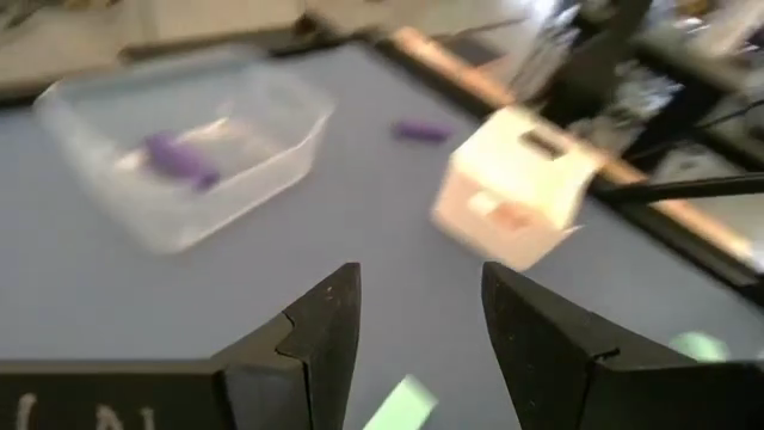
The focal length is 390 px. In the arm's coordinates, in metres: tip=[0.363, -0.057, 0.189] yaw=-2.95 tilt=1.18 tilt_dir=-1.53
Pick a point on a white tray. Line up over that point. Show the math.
White tray: at (479, 151)
Spot straight below the gripper: below the picture
Error right in the picture ≈ 0.146 m
Error up in the picture ≈ 0.309 m
Picture right, in the arm's axes = (cos(yaw), sin(yaw)) = (cos(-2.95), sin(-2.95)) = (-0.982, -0.190)
Picture up, in the arm's axes = (-sin(yaw), cos(yaw)) = (0.190, -0.982)
Move = error right · picture right + error up · picture up = 0.146 · (-0.982, -0.190) + 0.309 · (0.190, -0.982) = (-0.085, -0.331) m
Goal = tip + move = (0.363, -0.057) + (-0.085, -0.331) = (0.278, -0.388) m
Length of the move = √((-0.085)² + (-0.331)²) = 0.342 m
Lined up already (within 0.02 m)? 0.342 ≥ 0.02, so no
